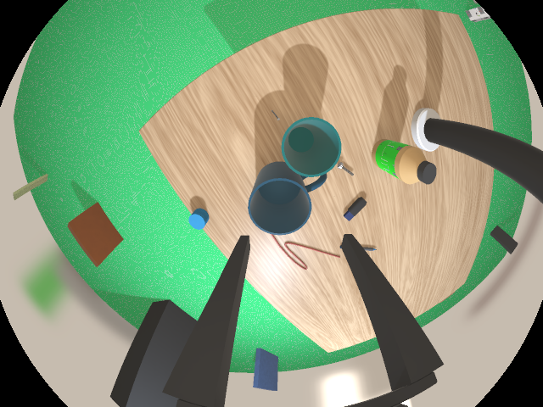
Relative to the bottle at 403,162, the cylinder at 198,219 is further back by 0.13 m.
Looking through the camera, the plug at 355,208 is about 0.32 m away.
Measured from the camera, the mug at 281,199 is 0.33 m away.
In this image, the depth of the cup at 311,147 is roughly 0.28 m.
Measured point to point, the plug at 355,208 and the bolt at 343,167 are 0.09 m apart.
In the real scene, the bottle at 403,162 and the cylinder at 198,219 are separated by 0.36 m, point to point.
